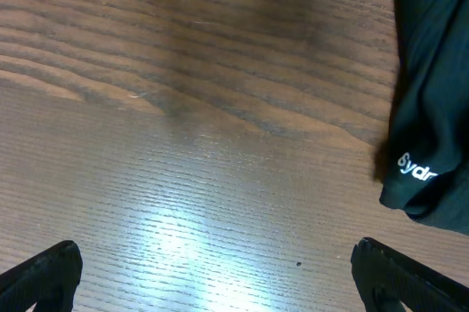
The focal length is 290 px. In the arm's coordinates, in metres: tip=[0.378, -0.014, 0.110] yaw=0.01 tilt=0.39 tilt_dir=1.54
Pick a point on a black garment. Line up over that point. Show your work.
Black garment: pixel (441, 181)
Going straight down, the gripper lands at: (213, 186)
Gap right in the image: about 0.149 m
Gap up in the image: about 0.010 m
Image right, in the arm's axes = (cos(yaw), sin(yaw)) = (cos(0.01), sin(0.01)) = (1.000, 0.010)
Image up, in the arm's axes = (-sin(yaw), cos(yaw)) = (-0.010, 1.000)
Move = gap right * image right + gap up * image up = 0.149 * (1.000, 0.010) + 0.010 * (-0.010, 1.000) = (0.149, 0.011) m
Goal = tip + move = (0.378, -0.014) + (0.149, 0.011) = (0.527, -0.003) m
Distance to move = sqrt(0.149^2 + 0.011^2) = 0.149 m
Lined up before moving (within 0.02 m)? 0.149 >= 0.02, so no
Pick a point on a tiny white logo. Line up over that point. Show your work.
Tiny white logo: pixel (420, 172)
Going straight down, the gripper lands at: (213, 186)
Gap right in the image: about 0.129 m
Gap up in the image: about 0.017 m
Image right, in the arm's axes = (cos(yaw), sin(yaw)) = (cos(0.01), sin(0.01)) = (1.000, 0.010)
Image up, in the arm's axes = (-sin(yaw), cos(yaw)) = (-0.010, 1.000)
Move = gap right * image right + gap up * image up = 0.129 * (1.000, 0.010) + 0.017 * (-0.010, 1.000) = (0.129, 0.018) m
Goal = tip + move = (0.378, -0.014) + (0.129, 0.018) = (0.507, 0.004) m
Distance to move = sqrt(0.129^2 + 0.018^2) = 0.130 m
Lined up before moving (within 0.02 m)? 0.130 >= 0.02, so no
